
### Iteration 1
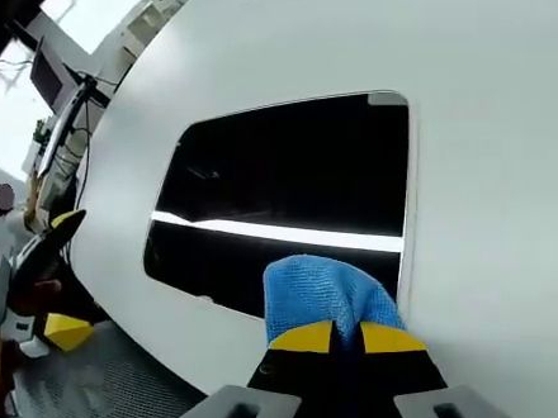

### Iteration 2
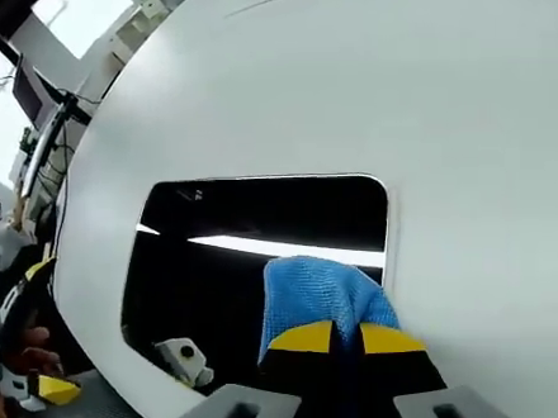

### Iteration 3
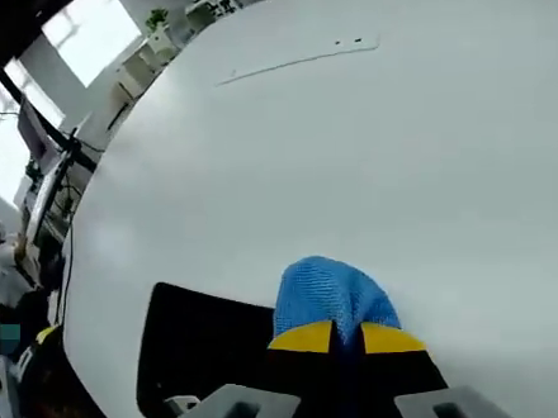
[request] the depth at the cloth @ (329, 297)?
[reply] 10.5 cm
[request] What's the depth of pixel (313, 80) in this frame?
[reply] 31.8 cm
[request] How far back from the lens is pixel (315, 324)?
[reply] 9.9 cm
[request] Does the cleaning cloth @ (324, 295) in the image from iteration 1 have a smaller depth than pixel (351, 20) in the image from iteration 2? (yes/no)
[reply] Yes
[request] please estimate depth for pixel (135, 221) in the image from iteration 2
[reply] 25.1 cm
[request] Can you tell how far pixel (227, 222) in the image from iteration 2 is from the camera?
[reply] 18.3 cm
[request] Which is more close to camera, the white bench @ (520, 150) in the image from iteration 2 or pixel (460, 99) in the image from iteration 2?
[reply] The white bench @ (520, 150) in the image from iteration 2
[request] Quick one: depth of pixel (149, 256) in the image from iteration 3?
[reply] 29.7 cm
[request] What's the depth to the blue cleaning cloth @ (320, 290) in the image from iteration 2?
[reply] 11.0 cm
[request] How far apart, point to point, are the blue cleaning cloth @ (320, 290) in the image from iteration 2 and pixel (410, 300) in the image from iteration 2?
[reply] 4.9 cm
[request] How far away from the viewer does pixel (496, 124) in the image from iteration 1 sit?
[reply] 11.9 cm
